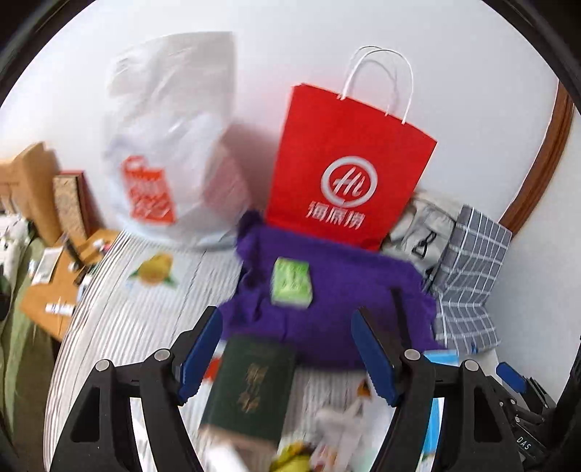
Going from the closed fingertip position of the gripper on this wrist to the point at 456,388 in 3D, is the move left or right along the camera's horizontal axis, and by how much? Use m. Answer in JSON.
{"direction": "right", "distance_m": 0.065}

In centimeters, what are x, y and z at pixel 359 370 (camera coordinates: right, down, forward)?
(10.6, 17.3, 28.3)

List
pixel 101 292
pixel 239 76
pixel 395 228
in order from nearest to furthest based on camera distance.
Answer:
pixel 101 292
pixel 239 76
pixel 395 228

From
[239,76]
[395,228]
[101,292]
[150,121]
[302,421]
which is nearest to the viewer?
[150,121]

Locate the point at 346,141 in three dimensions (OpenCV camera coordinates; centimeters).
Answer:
(8.2, -15.2, 27.1)

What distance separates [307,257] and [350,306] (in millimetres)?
115

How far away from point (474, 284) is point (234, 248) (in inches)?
21.18

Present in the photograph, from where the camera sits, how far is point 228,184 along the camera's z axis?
297 millimetres

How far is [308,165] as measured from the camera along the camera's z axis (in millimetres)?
304

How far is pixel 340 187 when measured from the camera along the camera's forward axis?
0.32 meters

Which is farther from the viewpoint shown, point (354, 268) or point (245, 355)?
point (354, 268)

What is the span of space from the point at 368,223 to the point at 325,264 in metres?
0.11

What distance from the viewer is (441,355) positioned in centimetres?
25.4

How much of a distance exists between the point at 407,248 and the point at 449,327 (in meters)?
0.19

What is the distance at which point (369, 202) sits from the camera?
33.7 cm

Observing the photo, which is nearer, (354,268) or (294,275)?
(294,275)

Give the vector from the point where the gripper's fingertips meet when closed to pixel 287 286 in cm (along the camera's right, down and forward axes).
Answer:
(0.1, 1.4, 19.0)

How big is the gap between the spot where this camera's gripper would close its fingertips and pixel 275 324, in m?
0.18

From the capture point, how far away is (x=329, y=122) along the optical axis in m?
0.26

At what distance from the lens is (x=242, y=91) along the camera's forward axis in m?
0.32

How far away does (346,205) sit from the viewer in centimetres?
34.5

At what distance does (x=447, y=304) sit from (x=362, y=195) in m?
0.32

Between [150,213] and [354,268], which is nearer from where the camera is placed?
[150,213]

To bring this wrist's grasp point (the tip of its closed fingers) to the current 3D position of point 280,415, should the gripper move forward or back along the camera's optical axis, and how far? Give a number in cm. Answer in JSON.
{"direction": "forward", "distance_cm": 4.6}

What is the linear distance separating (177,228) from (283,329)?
208 millimetres

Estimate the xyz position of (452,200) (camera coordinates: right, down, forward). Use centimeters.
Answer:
(42.8, -13.5, 44.9)

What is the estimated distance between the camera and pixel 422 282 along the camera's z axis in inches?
14.69
